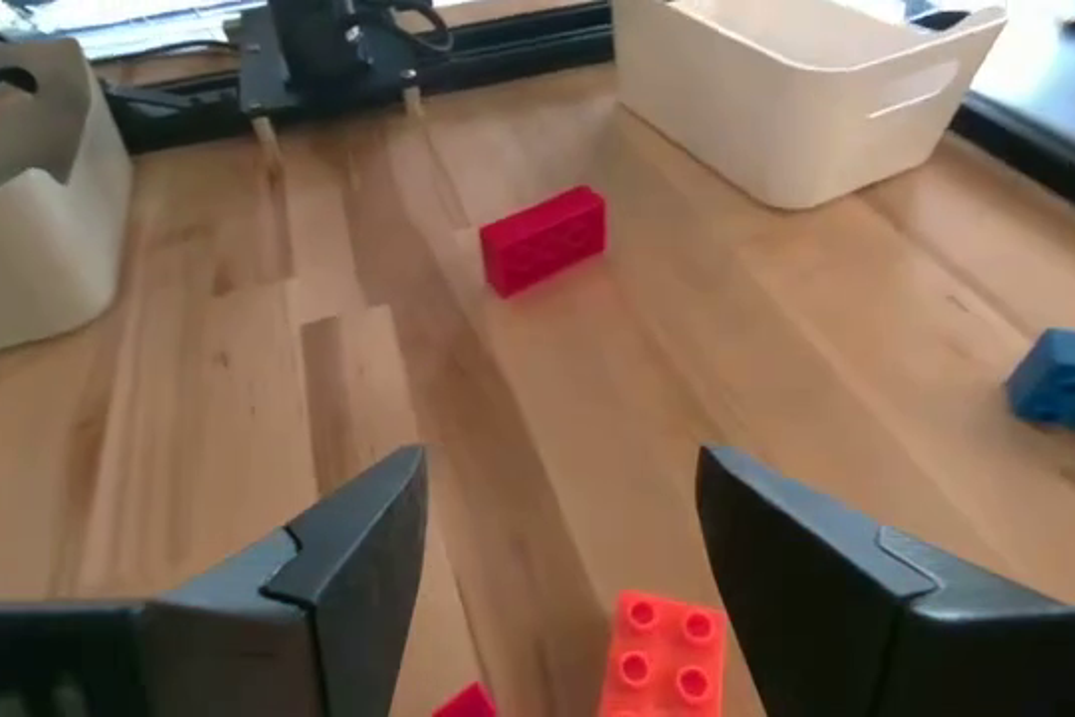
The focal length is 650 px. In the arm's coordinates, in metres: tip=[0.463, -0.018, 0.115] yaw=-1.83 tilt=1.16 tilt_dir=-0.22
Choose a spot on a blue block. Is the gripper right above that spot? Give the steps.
Blue block: at (1068, 385)
Spot straight below the gripper: (582, 706)
Offset right in the picture ≈ 0.187 m
Offset up in the picture ≈ 0.098 m
Picture right, in the arm's axes = (cos(yaw), sin(yaw)) = (cos(-1.83), sin(-1.83)) = (-0.256, -0.967)
Picture up, in the arm's axes = (-sin(yaw), cos(yaw)) = (0.967, -0.256)
Move = offset right × picture right + offset up × picture up = 0.187 × (-0.256, -0.967) + 0.098 × (0.967, -0.256) = (0.047, -0.206) m
Target = tip + move = (0.463, -0.018) + (0.047, -0.206) = (0.510, -0.224) m
Length of the move = √(0.047² + (-0.206)²) = 0.211 m
Lined up (within 0.02 m)? 0.211 ≥ 0.02, so no
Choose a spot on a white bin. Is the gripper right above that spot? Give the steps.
White bin: at (803, 90)
Spot straight below the gripper: (582, 706)
Offset right in the picture ≈ 0.123 m
Offset up in the picture ≈ 0.241 m
Picture right, in the arm's axes = (cos(yaw), sin(yaw)) = (cos(-1.83), sin(-1.83)) = (-0.256, -0.967)
Picture up, in the arm's axes = (-sin(yaw), cos(yaw)) = (0.967, -0.256)
Move = offset right × picture right + offset up × picture up = 0.123 × (-0.256, -0.967) + 0.241 × (0.967, -0.256) = (0.202, -0.181) m
Target = tip + move = (0.463, -0.018) + (0.202, -0.181) = (0.665, -0.199) m
Length of the move = √(0.202² + (-0.181)²) = 0.271 m
Lined up (within 0.02 m)? 0.271 ≥ 0.02, so no
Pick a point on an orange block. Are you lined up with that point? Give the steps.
Orange block: at (665, 658)
Spot straight below the gripper: (582, 706)
Offset right in the picture ≈ 0.024 m
Offset up in the picture ≈ 0.005 m
Picture right, in the arm's axes = (cos(yaw), sin(yaw)) = (cos(-1.83), sin(-1.83)) = (-0.256, -0.967)
Picture up, in the arm's axes = (-sin(yaw), cos(yaw)) = (0.967, -0.256)
Move = offset right × picture right + offset up × picture up = 0.024 × (-0.256, -0.967) + 0.005 × (0.967, -0.256) = (-0.001, -0.024) m
Target = tip + move = (0.463, -0.018) + (-0.001, -0.024) = (0.462, -0.042) m
Length of the move = √((-0.001)² + (-0.024)²) = 0.024 m
Lined up (within 0.02 m)? 0.024 ≥ 0.02, so no
